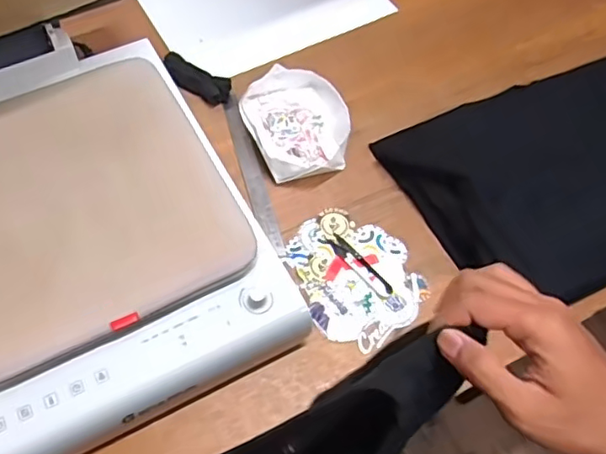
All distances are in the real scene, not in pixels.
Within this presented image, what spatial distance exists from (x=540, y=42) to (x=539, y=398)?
35.81 inches

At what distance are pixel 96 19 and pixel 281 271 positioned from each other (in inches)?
24.75

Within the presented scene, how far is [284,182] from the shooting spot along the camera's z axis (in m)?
0.90

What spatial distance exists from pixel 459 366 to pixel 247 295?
401 millimetres

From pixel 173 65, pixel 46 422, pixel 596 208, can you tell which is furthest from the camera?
pixel 173 65

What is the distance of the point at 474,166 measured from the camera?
873mm

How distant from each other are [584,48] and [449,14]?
0.24 meters

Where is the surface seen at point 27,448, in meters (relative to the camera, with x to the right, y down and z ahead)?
(-0.307, 0.248, 0.633)

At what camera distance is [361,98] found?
1.05m

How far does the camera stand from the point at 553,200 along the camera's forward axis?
34.40 inches

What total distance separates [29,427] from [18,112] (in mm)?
407

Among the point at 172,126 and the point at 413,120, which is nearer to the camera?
the point at 172,126

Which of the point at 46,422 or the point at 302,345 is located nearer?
the point at 46,422

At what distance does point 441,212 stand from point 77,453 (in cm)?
57.5

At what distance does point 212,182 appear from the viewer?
2.561 ft

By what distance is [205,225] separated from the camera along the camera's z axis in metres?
0.76

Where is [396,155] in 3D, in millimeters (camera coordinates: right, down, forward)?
(143, -110, 927)

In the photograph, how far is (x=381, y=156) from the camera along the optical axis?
3.081 feet

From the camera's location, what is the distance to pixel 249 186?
0.89 m

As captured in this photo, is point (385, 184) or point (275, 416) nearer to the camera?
point (275, 416)

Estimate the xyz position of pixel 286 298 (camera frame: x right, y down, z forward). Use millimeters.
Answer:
(-22, 89, 737)

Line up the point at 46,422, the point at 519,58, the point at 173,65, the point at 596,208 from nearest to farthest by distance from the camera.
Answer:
1. the point at 46,422
2. the point at 596,208
3. the point at 173,65
4. the point at 519,58

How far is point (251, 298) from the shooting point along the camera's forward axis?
0.72 meters
